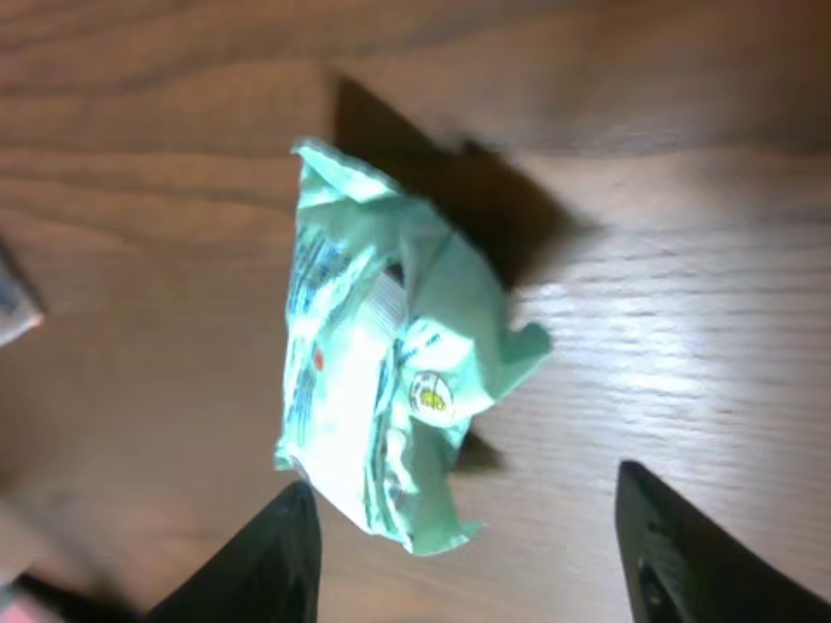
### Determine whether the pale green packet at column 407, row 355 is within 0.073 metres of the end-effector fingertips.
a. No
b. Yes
b

